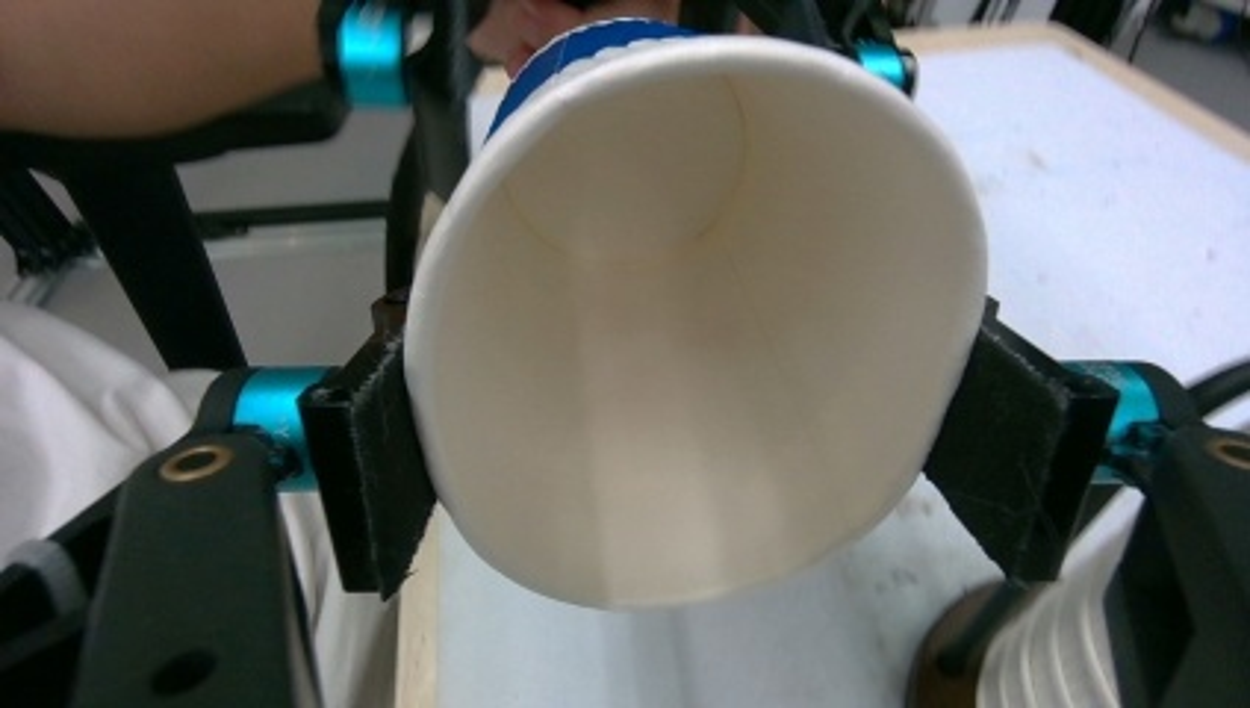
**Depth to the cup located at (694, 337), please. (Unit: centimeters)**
I'd say 13.6 centimeters.

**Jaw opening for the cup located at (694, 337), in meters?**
Looks like 0.074 meters.

